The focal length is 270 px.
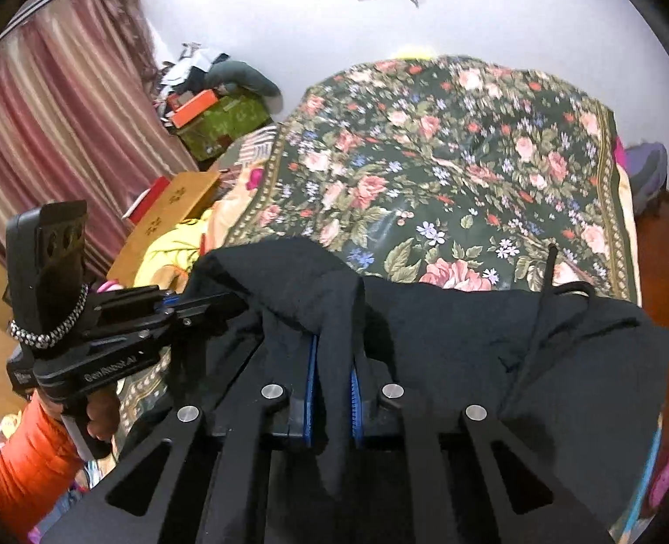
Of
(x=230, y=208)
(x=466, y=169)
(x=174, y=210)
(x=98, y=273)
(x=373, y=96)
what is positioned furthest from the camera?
(x=98, y=273)

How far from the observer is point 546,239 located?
0.845 feet

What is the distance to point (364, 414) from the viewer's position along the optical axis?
6.9 cm

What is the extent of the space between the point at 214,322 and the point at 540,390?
201 millimetres

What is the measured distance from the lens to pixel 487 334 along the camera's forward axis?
13.7 centimetres

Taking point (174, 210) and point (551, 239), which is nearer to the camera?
point (551, 239)

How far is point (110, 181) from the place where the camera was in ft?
3.855

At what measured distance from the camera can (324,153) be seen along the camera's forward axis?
1.551 ft

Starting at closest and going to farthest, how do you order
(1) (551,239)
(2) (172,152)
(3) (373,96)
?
(1) (551,239)
(3) (373,96)
(2) (172,152)

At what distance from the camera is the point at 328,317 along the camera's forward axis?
4.16 inches

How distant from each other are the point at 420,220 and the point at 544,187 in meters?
0.286

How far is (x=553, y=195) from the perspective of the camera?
0.311m

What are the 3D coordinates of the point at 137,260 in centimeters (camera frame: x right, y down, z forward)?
(-60.3, -3.5, 66.7)

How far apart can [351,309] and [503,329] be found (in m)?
0.099

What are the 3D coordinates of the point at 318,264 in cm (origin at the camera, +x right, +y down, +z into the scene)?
(-0.8, -0.4, 13.3)

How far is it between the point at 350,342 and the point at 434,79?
563 millimetres

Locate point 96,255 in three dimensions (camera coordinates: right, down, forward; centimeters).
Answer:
(-147.0, -10.3, 118.1)

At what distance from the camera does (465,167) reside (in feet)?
1.183

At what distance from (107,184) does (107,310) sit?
5.634ft

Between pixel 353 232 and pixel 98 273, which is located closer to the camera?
pixel 353 232

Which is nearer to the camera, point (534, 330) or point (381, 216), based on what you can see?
point (534, 330)

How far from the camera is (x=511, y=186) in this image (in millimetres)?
325

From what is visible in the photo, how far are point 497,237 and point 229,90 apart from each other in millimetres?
1570
